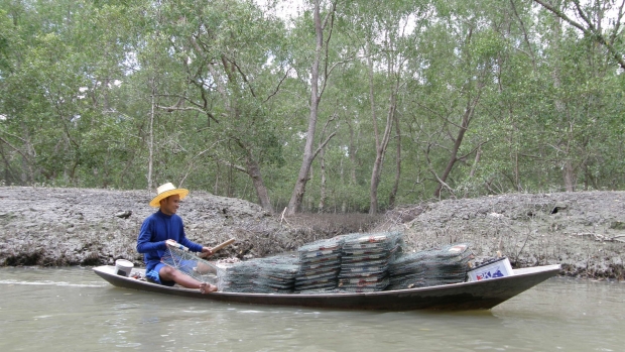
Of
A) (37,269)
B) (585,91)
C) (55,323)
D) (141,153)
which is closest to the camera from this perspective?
(55,323)

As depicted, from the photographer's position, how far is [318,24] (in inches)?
820

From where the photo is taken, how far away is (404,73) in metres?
25.4

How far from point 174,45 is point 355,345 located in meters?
15.2

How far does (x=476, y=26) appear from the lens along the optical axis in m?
25.2

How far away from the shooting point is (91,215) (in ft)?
37.7

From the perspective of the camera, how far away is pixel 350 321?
485cm

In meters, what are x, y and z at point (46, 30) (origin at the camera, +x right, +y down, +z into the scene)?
(-13.47, -7.36, 25.44)

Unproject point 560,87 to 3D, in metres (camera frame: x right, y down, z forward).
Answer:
(8.12, -2.90, 16.39)

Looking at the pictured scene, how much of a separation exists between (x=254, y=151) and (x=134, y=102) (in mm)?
6773

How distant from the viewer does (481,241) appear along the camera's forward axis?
1001 centimetres

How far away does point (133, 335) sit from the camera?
436 cm

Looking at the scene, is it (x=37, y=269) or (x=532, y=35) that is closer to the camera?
(x=37, y=269)

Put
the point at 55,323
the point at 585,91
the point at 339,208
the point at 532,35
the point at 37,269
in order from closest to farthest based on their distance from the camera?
the point at 55,323 < the point at 37,269 < the point at 585,91 < the point at 532,35 < the point at 339,208

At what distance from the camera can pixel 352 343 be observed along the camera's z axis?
4047 millimetres

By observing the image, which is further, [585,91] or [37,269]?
[585,91]

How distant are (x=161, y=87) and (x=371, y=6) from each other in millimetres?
9749

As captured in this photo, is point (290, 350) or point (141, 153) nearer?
point (290, 350)

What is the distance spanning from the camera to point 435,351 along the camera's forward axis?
150 inches

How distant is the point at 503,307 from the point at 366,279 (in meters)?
1.73

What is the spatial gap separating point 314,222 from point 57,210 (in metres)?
8.07

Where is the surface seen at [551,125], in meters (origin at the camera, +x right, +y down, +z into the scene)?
(7.96, -1.68, 16.67)

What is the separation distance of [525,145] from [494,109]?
2.62m
